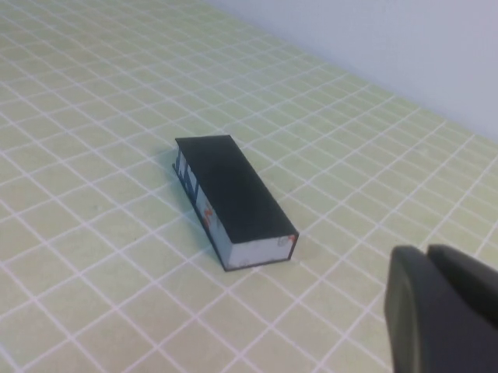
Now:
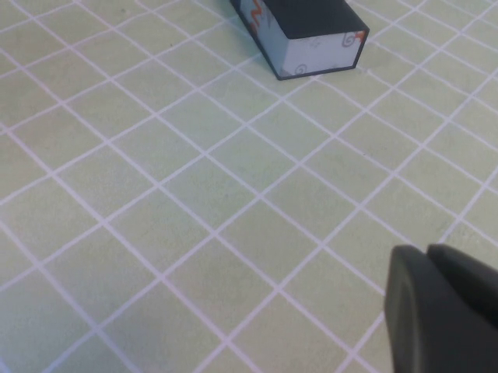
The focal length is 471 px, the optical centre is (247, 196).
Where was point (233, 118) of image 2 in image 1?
[183, 310]
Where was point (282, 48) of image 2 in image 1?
[228, 248]
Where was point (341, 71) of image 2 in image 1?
[278, 263]
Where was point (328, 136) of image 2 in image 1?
[266, 326]
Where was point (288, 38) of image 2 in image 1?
[232, 242]
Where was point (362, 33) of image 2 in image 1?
[294, 236]
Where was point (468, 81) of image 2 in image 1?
[384, 271]
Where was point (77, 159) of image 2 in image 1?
[42, 357]
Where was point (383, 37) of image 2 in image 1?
[314, 230]
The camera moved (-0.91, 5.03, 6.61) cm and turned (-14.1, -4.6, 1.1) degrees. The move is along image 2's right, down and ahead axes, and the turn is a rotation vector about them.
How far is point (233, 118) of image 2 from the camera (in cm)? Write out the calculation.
Match in image 1: (183, 310)
Lens distortion: small
With the camera's turn undone = (183, 310) rotated by (14.1, 4.6, -1.1) degrees = (224, 192)
Disparity in y = 192 - 118 = 74 px
Pixels from centre = 192 - 196 = -4 px
Depth = (focal length * move down - pixels from centre * move ahead) / disparity = (471 * 5.03 - (-4) * 6.61) / 74 = (2369.13 - (-26.44)) / 74 = 2395.57 / 74 = 32.4 cm
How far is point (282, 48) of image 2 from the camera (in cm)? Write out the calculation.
Match in image 1: (228, 248)
Lens distortion: small
With the camera's turn undone = (228, 248) rotated by (14.1, 4.6, -1.1) degrees = (266, 131)
Disparity in y = 131 - 48 = 83 px
Pixels from centre = 131 - 196 = -65 px
Depth = (focal length * move down - pixels from centre * move ahead) / disparity = (471 * 5.03 - (-65) * 6.61) / 83 = (2369.13 - (-429.65)) / 83 = 2798.78 / 83 = 33.7 cm
